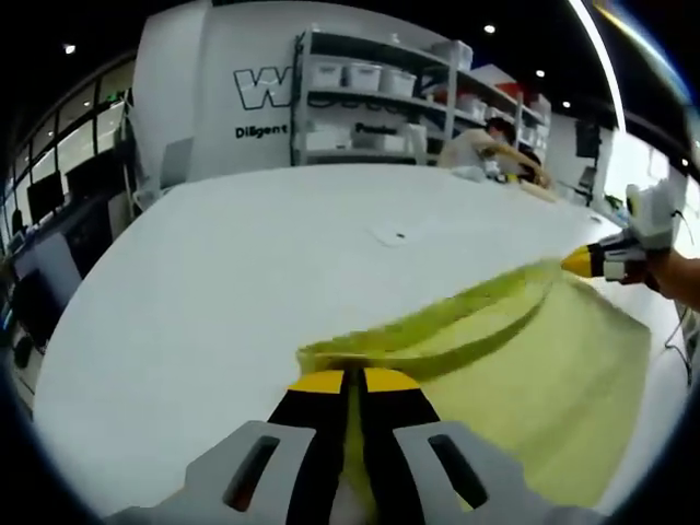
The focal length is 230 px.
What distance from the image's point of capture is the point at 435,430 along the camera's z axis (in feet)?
0.185

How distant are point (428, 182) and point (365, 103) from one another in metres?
2.170

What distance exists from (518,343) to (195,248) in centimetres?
35.8

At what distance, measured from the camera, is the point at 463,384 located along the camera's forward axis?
114 mm

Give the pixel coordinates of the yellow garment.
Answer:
(547, 383)

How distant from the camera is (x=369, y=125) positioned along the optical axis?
7.590 feet

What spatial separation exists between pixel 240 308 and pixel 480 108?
3.151 metres

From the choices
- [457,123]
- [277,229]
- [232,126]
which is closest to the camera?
[277,229]

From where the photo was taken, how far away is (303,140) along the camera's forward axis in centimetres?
156.7

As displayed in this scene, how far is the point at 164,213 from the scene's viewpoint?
0.364 metres

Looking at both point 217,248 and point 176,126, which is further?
point 176,126

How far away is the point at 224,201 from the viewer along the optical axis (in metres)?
0.406

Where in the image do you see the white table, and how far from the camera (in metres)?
[220,284], 0.193 metres

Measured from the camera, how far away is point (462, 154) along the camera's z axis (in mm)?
1161

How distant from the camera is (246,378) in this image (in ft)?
0.390

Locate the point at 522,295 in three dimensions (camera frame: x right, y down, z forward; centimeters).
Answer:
(17.0, 3.5, 19.0)

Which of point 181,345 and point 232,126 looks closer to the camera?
point 181,345

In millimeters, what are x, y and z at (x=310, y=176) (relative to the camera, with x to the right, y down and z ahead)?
(-122, -231, 595)

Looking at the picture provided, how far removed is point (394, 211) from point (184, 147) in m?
1.784
